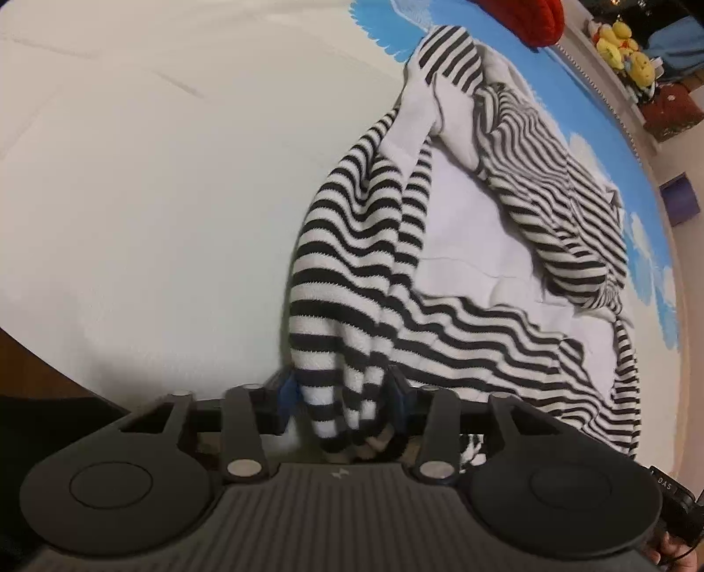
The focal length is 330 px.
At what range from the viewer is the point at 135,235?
0.163 m

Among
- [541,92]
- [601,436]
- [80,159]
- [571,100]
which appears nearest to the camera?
[80,159]

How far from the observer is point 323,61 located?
252mm

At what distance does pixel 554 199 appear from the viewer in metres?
0.298

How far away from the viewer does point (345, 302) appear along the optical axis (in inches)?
6.60

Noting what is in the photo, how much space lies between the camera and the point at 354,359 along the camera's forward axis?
160 millimetres

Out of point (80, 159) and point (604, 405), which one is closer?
point (80, 159)

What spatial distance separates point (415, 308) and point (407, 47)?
1.104ft

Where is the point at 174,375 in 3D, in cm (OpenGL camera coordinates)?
(-9.4, -4.5, -15.8)

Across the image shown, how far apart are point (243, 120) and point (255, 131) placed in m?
0.014

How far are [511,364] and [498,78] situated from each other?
325mm

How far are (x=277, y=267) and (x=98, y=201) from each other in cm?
12.7

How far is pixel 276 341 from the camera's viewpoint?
0.610 feet

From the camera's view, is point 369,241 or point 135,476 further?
point 369,241

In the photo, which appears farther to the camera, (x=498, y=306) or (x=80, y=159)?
(x=498, y=306)

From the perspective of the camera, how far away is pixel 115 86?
16.8 centimetres

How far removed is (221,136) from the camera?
19.6 cm

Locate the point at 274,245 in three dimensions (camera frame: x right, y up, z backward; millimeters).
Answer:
(-43, 30, -197)

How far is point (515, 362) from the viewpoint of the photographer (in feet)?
0.769

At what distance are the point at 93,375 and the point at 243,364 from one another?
0.092m

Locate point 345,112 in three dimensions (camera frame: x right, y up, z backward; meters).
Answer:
(0.001, 0.152, -0.244)

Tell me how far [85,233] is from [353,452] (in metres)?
0.205

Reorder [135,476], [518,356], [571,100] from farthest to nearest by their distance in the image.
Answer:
[571,100] → [518,356] → [135,476]
